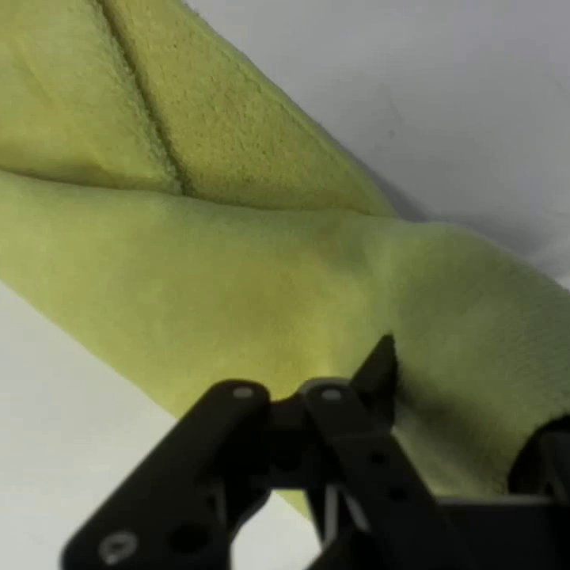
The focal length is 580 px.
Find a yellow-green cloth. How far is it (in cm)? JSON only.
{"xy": [67, 125], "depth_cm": 22.8}
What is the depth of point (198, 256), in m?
0.218
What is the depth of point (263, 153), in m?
0.222
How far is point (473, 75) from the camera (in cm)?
20.7
